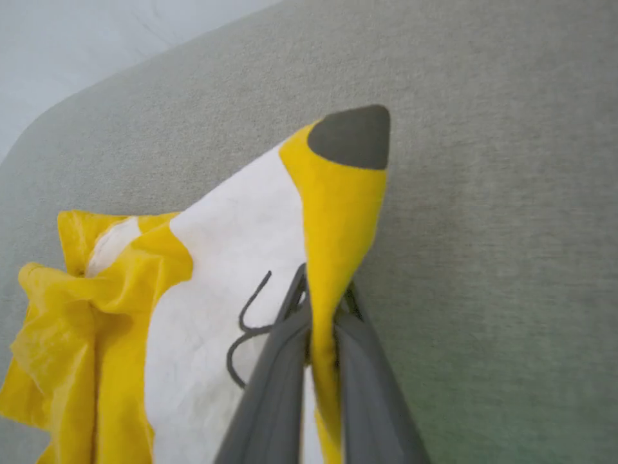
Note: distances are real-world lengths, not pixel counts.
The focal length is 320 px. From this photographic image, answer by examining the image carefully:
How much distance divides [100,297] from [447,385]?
0.155 metres

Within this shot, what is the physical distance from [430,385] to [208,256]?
101mm

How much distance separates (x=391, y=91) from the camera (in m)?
0.164

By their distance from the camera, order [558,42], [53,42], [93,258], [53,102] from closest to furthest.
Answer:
[558,42] < [93,258] < [53,42] < [53,102]

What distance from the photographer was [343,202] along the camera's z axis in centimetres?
8.7

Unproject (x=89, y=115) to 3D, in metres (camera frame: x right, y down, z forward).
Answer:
(-0.237, -0.125, 0.346)

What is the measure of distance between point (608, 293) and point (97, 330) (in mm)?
207

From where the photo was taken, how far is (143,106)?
287 millimetres

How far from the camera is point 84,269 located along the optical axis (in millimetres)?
185

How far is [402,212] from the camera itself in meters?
0.132

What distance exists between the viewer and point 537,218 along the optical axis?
0.110 meters

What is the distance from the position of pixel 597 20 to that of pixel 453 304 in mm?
149

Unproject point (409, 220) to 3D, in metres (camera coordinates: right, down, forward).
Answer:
(0.041, -0.005, 0.130)

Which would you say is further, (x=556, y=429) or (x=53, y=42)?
(x=53, y=42)

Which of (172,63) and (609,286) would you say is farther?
(172,63)

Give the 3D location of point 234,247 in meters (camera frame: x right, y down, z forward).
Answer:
(-0.032, 0.007, 0.138)

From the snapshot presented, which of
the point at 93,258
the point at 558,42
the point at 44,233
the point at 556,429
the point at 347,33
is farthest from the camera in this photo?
the point at 44,233

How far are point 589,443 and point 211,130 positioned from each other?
0.238 m

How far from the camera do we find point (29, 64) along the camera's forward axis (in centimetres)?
58.9

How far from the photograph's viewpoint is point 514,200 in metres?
0.116

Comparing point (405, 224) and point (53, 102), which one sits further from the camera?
point (53, 102)

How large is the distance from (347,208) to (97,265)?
0.157 metres

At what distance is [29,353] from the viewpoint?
0.154m
